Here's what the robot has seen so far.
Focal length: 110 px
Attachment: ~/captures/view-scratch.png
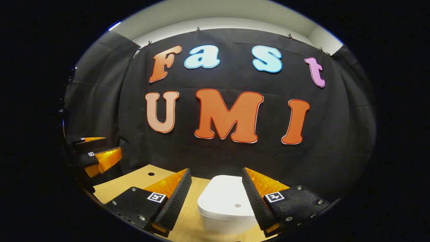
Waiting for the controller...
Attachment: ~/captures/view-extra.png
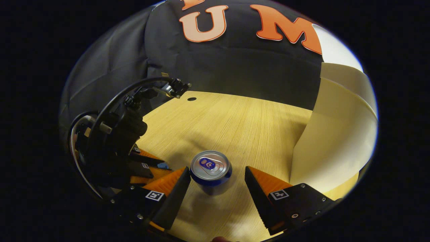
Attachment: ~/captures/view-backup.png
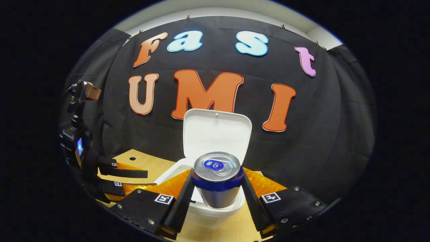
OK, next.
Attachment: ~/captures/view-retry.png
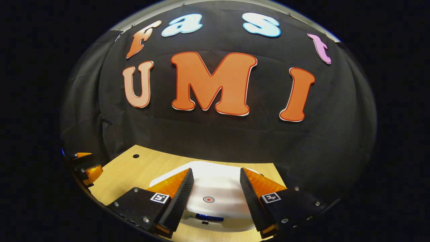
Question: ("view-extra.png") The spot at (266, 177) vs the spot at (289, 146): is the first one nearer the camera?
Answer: Yes.

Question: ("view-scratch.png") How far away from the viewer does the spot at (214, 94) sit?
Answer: Approximately 536 mm.

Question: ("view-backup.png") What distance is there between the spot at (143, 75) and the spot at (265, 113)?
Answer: They're about 772 mm apart.

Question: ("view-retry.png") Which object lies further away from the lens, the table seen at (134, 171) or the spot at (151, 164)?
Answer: That would be the spot at (151, 164).

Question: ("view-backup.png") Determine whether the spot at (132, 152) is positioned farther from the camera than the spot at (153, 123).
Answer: Yes.

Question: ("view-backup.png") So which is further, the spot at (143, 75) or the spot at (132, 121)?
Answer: That's the spot at (132, 121).

